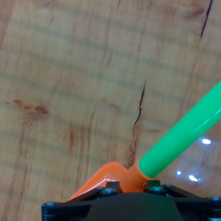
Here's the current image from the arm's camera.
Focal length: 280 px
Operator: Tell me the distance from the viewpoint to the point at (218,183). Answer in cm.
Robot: 38.8
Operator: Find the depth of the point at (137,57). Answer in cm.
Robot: 40.1
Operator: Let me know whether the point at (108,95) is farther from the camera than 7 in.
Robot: Yes.
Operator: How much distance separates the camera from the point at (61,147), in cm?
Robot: 41.0
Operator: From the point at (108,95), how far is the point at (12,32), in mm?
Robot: 167
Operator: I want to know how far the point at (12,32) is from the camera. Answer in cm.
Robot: 41.9
